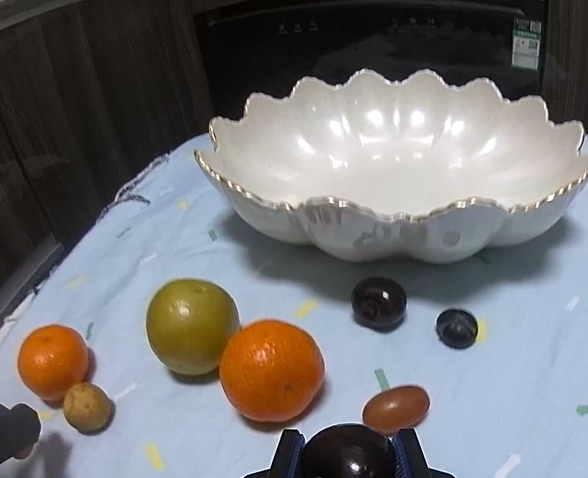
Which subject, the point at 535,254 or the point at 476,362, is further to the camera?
the point at 535,254

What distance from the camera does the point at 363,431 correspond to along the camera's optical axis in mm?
98

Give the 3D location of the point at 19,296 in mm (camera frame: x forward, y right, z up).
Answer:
(436, -373, -50)

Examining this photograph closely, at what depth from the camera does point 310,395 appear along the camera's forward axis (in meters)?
0.150

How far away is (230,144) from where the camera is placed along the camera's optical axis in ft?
0.988

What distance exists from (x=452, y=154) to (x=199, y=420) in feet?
0.964

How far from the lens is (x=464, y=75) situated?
540mm

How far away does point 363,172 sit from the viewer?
32.2 centimetres

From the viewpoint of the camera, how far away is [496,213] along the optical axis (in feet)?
0.518

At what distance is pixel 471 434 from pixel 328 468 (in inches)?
3.15

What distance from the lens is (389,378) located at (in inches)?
6.51

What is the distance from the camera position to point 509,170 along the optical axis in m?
0.284

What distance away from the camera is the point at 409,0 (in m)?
0.504

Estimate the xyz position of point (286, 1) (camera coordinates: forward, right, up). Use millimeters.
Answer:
(570, -26, 399)

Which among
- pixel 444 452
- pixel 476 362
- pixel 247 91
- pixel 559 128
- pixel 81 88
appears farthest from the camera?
pixel 247 91

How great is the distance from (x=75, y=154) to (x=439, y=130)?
48.3 cm

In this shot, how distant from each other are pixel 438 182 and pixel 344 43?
40.4 cm

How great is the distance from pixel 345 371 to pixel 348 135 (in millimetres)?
252

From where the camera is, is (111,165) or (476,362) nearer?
(476,362)

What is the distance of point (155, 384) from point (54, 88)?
18.92 inches

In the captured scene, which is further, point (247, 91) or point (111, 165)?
point (247, 91)

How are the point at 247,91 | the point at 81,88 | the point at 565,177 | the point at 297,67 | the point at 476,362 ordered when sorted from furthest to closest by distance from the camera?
1. the point at 247,91
2. the point at 297,67
3. the point at 81,88
4. the point at 565,177
5. the point at 476,362

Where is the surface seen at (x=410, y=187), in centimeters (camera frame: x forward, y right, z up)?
(29.1, 8.6, 4.2)
